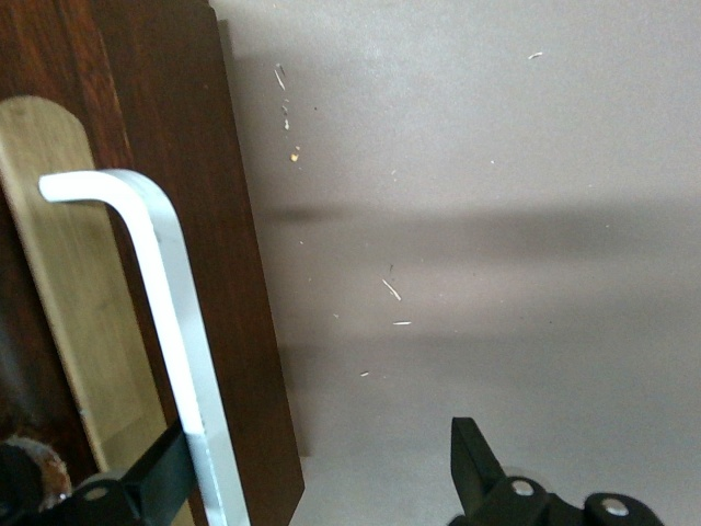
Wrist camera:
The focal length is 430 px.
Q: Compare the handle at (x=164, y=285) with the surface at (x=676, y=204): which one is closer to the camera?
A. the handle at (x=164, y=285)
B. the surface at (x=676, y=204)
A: A
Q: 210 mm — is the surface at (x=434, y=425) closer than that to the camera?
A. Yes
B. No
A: B
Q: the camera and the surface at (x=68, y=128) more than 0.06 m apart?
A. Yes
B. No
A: A
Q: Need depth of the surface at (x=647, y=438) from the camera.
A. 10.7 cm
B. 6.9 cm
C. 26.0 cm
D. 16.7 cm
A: C
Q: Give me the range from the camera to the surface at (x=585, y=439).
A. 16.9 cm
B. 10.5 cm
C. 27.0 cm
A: C
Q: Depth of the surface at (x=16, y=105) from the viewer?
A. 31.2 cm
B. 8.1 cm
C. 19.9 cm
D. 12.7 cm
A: D
